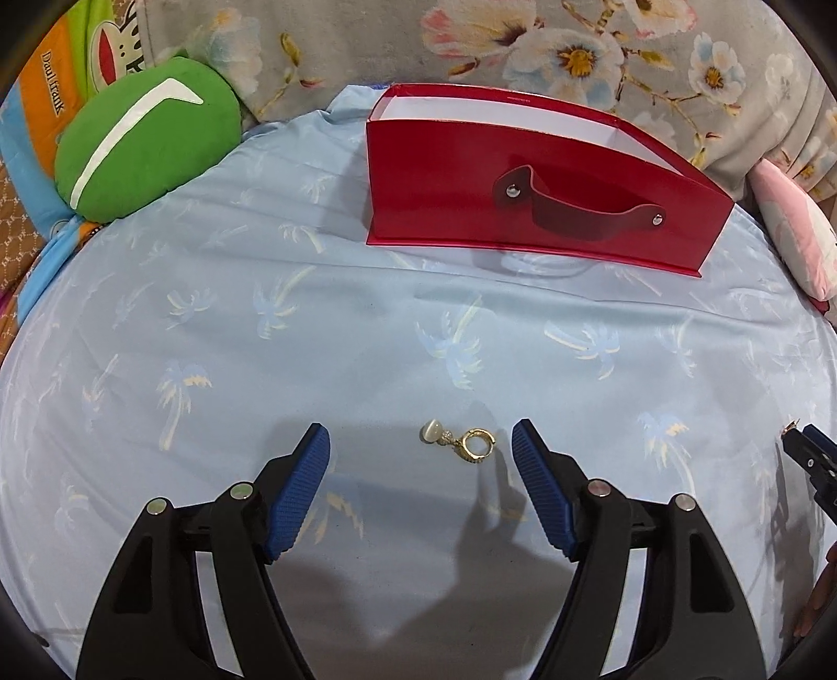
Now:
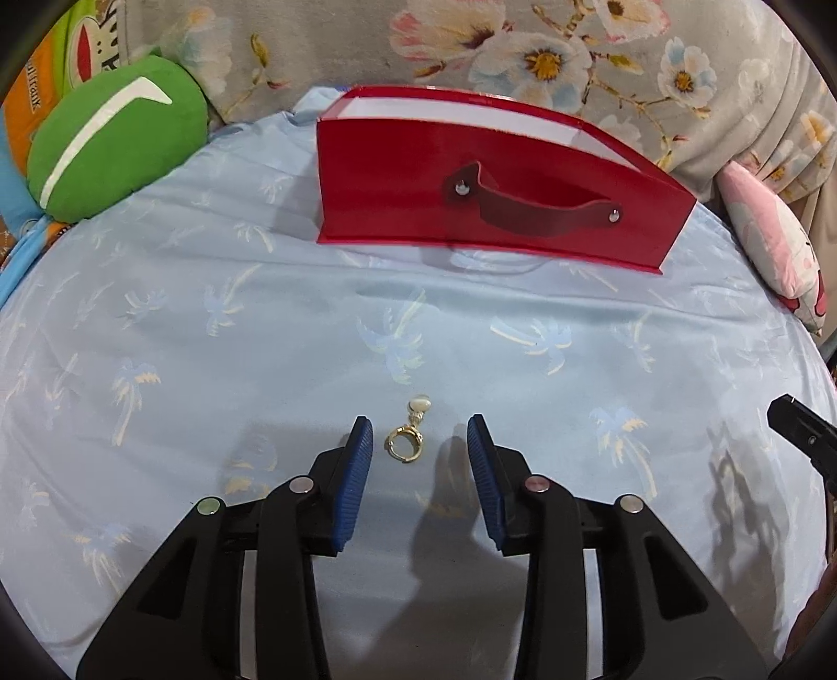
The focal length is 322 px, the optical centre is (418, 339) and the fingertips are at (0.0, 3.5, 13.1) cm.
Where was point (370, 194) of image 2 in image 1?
[422, 197]
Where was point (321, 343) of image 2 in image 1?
[380, 348]
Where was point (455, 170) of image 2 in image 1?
[506, 173]
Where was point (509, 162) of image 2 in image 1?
[558, 165]
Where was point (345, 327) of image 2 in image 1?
[402, 331]
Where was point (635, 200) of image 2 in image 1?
[677, 203]
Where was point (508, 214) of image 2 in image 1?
[558, 218]
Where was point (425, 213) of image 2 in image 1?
[476, 216]
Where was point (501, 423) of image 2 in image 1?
[557, 427]
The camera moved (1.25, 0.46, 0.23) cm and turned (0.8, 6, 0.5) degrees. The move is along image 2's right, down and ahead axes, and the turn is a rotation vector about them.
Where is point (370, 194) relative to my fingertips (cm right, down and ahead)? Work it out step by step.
In image 1: (422, 197)
Lens distortion: too large to triangulate
Depth ≈ 19.8 cm
Right of the camera ≈ -3.2 cm
Down from the camera ≈ -9.7 cm
From the fingertips = (right, down, depth) - fingertips = (-3.2, -9.7, 19.8) - (0.0, 3.5, 13.1) = (-3.2, -13.2, 6.7) cm
If I closed now, would that point be between the fingertips? no
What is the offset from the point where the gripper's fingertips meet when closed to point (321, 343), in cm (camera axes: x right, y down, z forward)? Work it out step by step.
In image 1: (380, 348)
Lens distortion: too large to triangulate
Depth ≈ 15.6 cm
Right of the camera = (x - centre x) · depth / focal length = (321 - 418) · 15.6 / 322 = -4.7 cm
Down from the camera = (y - centre y) · depth / focal length = (343 - 339) · 15.6 / 322 = 0.2 cm
From the fingertips = (right, down, depth) - fingertips = (-4.7, 0.2, 15.6) - (0.0, 3.5, 13.1) = (-4.7, -3.3, 2.5) cm
If I closed now, would that point be between the fingertips? no
